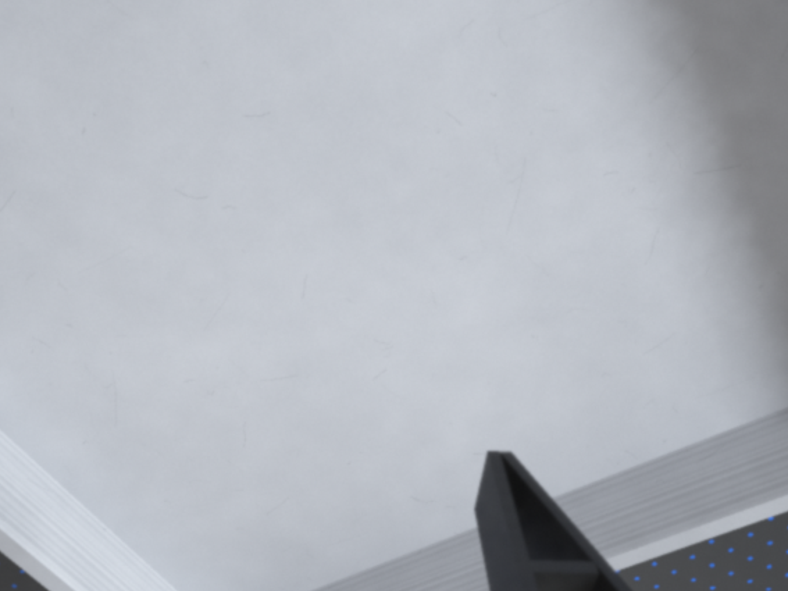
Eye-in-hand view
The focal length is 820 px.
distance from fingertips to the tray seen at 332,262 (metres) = 0.103
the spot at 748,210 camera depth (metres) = 0.197
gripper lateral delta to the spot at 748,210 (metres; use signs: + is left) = -0.118
